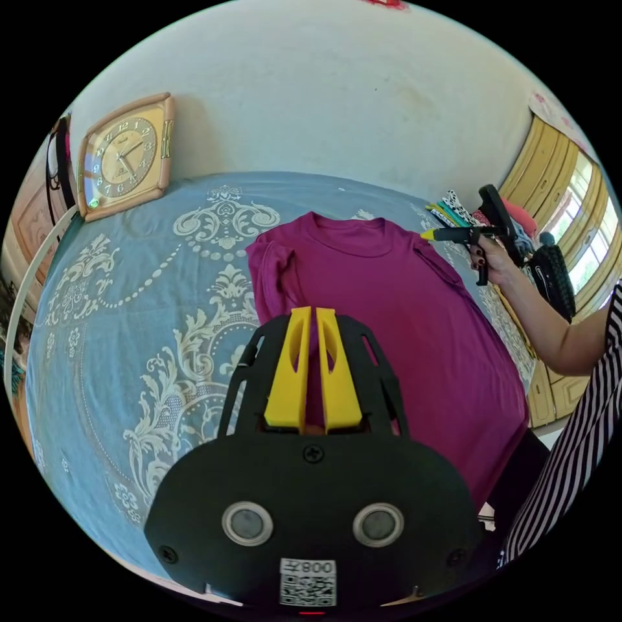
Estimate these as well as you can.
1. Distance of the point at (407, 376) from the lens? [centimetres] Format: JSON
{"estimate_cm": 22.4}
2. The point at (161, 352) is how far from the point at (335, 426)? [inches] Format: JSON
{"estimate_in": 8.9}
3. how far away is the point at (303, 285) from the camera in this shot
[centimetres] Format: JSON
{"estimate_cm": 26.5}
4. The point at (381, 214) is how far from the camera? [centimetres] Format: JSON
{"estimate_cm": 47.6}
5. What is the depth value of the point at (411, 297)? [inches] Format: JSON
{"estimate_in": 12.1}
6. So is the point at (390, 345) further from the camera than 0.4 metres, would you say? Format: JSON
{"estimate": false}
